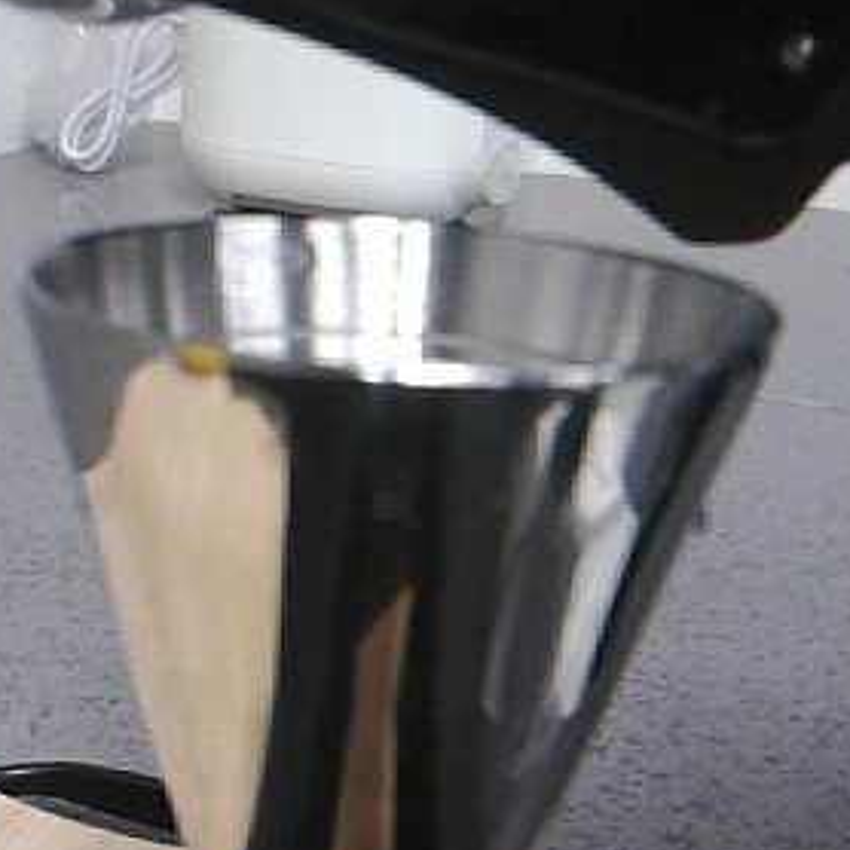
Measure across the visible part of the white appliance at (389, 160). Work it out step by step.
Actual span ≈ 21.0 cm
Edges: (183, 91), (502, 198)
Apparent span = √((502 - 183)² + (198 - 91)²) = 336 px
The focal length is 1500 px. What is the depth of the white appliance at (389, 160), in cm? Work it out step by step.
Depth = focal length × actual span / apparent span = 1500 × 21.0 / 336 = 93.8 cm
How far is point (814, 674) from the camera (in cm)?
43.0
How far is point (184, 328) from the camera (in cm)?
10.9
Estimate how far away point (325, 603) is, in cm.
7.9
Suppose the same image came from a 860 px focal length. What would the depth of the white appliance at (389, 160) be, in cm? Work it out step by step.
Depth = focal length × actual span / apparent span = 860 × 21.0 / 336 = 53.8 cm
